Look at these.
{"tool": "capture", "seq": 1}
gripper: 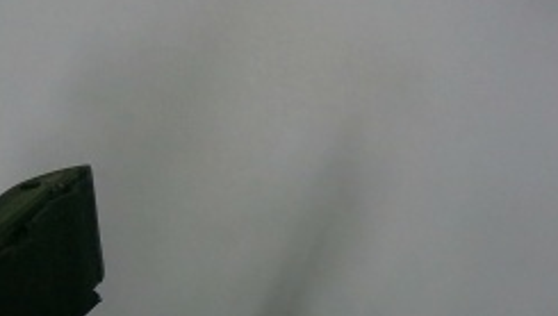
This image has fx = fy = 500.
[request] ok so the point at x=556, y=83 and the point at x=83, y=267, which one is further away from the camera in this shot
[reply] point at x=556, y=83
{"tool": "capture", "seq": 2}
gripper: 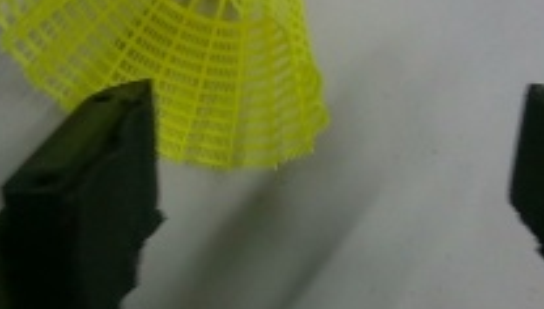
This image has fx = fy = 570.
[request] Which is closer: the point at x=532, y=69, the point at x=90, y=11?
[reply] point at x=90, y=11
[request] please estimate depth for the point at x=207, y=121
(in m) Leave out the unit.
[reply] 0.13
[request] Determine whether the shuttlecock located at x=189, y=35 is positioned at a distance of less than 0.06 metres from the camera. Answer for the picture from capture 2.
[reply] no
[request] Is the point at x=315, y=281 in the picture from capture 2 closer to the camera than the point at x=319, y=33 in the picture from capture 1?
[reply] yes
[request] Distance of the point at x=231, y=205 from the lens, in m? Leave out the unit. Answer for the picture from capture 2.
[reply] 0.13
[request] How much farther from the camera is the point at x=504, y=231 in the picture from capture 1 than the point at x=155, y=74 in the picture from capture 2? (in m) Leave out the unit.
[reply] 0.08
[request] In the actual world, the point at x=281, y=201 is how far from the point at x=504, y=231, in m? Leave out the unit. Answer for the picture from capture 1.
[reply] 0.10
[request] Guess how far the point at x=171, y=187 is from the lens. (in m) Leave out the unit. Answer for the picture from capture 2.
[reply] 0.13
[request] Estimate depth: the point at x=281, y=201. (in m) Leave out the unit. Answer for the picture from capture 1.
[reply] 0.21
